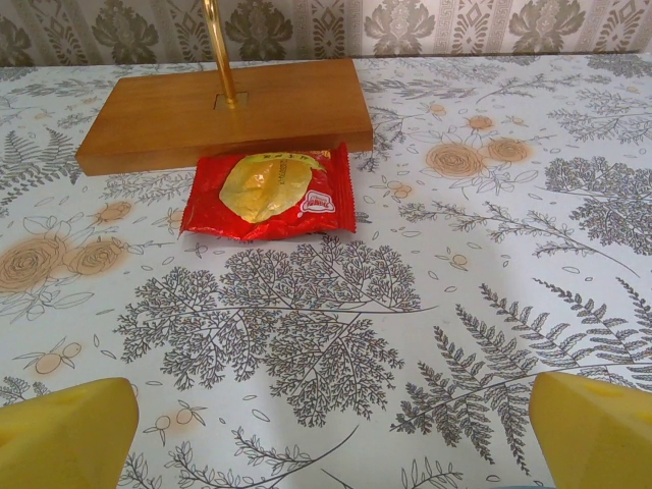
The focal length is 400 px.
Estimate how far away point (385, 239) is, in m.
0.235
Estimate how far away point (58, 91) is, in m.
0.384
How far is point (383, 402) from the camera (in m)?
0.171
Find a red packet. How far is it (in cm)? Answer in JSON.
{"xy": [283, 194], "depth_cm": 23.6}
